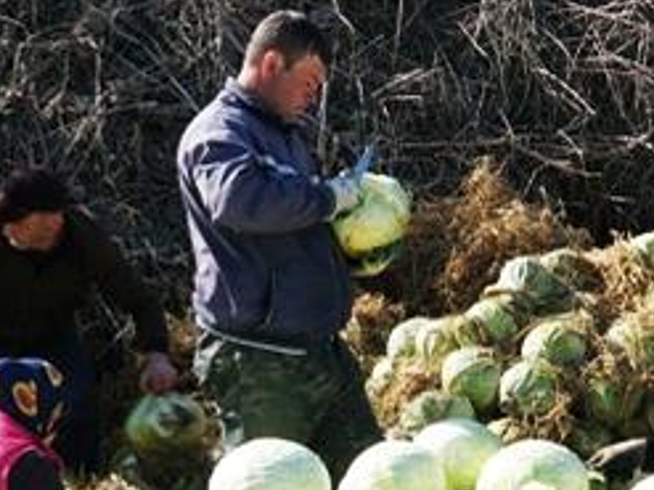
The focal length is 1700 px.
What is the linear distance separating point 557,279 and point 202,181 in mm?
2165

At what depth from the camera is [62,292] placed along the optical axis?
6725 mm

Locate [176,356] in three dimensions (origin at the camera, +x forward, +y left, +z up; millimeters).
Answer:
(7652, 663, -496)

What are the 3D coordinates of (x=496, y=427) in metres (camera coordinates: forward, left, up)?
(6.62, -0.66, -0.72)

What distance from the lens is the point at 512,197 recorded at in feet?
27.4

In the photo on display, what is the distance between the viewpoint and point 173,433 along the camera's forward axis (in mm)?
6959

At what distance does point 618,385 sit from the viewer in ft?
21.9

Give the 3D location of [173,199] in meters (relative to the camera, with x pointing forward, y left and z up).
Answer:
(8.76, 0.77, 0.23)

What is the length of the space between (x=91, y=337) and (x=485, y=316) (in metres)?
2.05

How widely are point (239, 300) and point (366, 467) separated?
0.97 meters

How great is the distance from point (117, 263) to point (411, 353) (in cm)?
130

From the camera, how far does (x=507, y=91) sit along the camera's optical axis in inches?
371

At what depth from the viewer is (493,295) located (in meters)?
7.15

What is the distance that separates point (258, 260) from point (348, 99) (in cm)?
380

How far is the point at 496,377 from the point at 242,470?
2.25m

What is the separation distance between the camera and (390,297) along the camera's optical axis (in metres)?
7.83

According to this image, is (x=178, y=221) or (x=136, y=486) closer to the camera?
(x=136, y=486)

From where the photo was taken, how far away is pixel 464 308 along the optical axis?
765cm

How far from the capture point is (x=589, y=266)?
7406 millimetres
